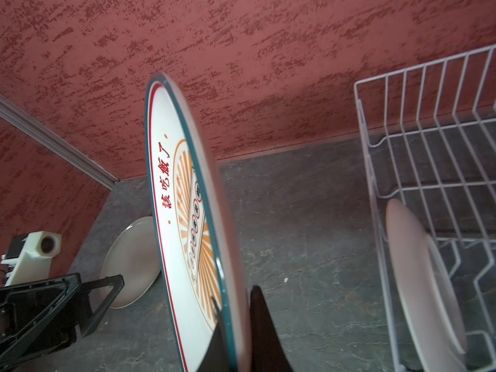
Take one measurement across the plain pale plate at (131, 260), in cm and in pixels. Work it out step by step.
True size ≈ 18.8 cm
Opposite edges: (124, 230), (134, 301)
Apparent size = √((134 - 124)² + (301 - 230)²) = 72 px
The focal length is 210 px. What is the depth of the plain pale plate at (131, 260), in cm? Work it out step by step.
Depth = focal length · true size / apparent size = 210 · 18.8 / 72 = 54.8 cm
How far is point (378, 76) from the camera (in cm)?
36.2
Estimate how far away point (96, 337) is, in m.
0.46
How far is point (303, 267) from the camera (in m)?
0.36
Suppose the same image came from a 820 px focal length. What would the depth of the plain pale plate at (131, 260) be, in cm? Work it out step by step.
Depth = focal length · true size / apparent size = 820 · 18.8 / 72 = 214.1 cm
